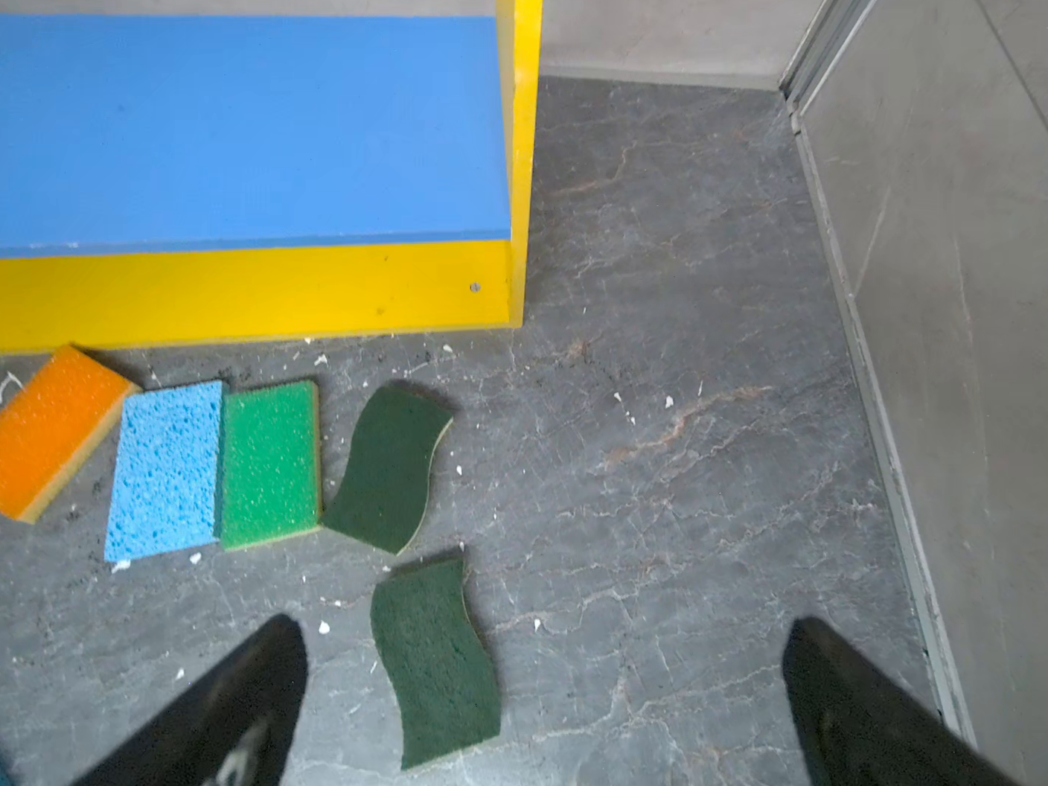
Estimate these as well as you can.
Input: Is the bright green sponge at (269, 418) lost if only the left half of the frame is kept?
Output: No
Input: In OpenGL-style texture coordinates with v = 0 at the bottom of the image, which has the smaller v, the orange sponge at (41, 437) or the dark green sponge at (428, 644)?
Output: The dark green sponge
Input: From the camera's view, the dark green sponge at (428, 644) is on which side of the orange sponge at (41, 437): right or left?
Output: Right
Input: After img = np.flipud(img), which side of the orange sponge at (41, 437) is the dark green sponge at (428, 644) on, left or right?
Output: Right
